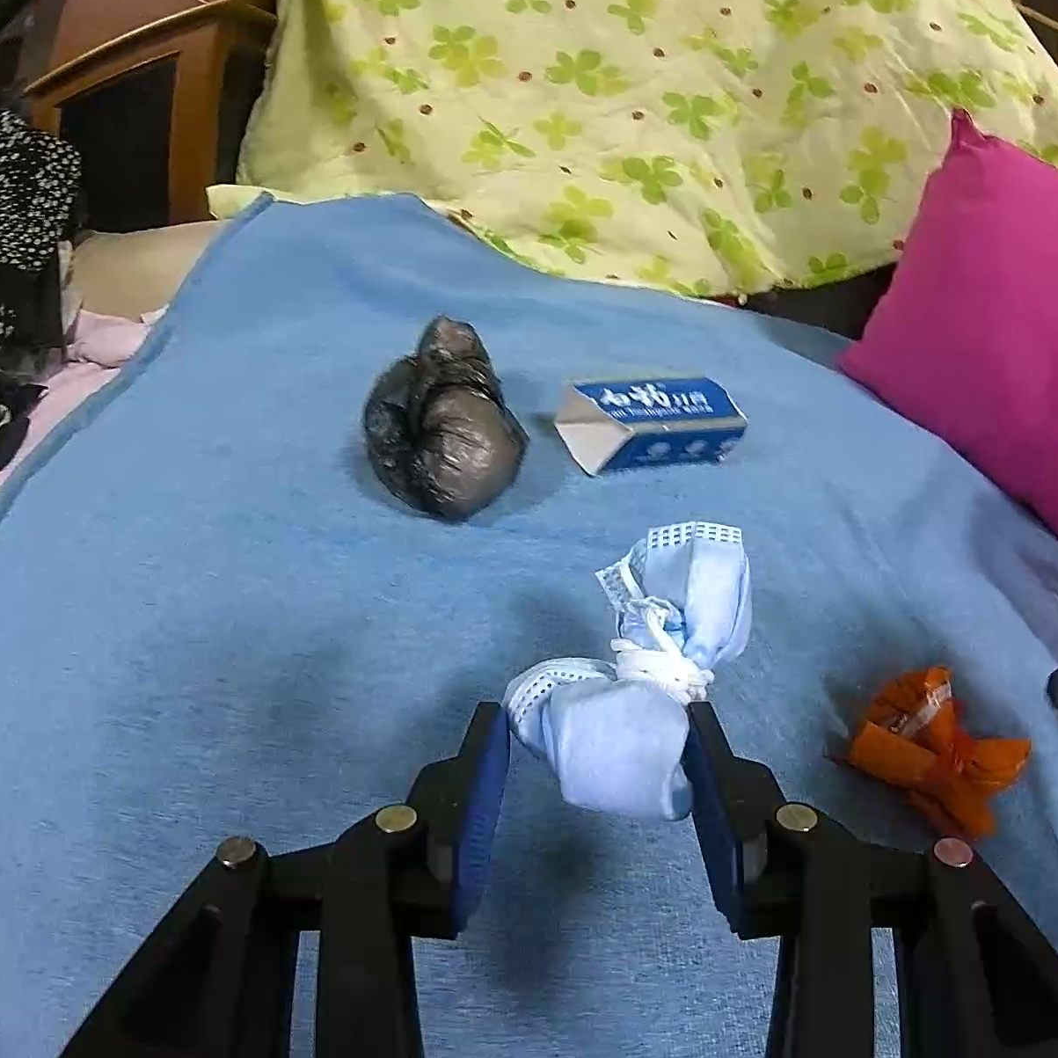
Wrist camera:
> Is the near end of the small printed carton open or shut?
The end of the carton facing me looks open.
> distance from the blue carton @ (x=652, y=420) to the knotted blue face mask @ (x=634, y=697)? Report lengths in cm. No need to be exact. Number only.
18
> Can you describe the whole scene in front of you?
I'm looking at a bed-like surface covered with a blue blanket, with a knotted light blue face mask between my gripper's jaws. Also on the blanket are a tied dark plastic bag, a small blue and white carton and a crumpled orange wrapper. Behind them are a yellow-green cloth with a leafy print, a bright pink cushion and some dark brown wooden furniture.
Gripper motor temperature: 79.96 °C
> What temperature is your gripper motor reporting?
79.96 °C
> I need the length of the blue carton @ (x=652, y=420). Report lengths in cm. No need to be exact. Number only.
10
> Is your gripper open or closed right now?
It is partly closed, with its jaws on either side of a knotted face mask.
